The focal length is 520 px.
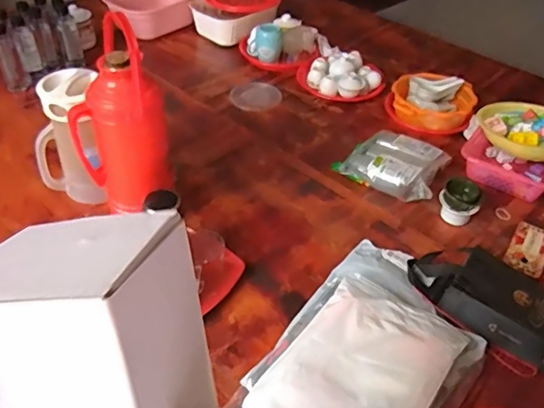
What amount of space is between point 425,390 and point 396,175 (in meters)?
0.530

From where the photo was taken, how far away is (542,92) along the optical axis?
1590 millimetres

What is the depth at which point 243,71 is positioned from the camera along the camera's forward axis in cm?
163.5

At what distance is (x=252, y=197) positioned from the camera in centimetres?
114.5

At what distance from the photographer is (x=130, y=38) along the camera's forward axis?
0.857 meters

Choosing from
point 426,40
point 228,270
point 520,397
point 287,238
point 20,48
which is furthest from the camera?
point 426,40

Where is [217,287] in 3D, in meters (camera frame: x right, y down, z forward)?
(-0.097, 0.149, 0.935)

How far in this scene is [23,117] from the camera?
1430 mm

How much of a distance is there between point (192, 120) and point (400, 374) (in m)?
0.879

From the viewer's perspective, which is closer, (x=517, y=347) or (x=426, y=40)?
(x=517, y=347)

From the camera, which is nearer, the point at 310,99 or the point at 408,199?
the point at 408,199

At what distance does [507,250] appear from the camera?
104.5 centimetres

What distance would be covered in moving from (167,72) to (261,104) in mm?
348

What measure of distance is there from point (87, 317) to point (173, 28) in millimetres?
1699

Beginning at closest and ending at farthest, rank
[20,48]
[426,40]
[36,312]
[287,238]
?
[36,312] → [287,238] → [20,48] → [426,40]

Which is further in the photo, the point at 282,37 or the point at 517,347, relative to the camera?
the point at 282,37

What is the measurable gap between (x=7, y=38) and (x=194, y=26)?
0.625 m

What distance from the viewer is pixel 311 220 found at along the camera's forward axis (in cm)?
109.7

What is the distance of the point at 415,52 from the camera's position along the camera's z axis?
175.9 centimetres

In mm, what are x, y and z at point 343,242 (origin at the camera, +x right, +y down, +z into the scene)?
(145, 78, 1053)

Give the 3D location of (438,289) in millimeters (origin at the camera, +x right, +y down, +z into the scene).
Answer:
(308, 157, 947)

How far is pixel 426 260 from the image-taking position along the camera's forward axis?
0.949 meters

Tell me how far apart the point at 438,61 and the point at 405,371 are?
1.241 metres
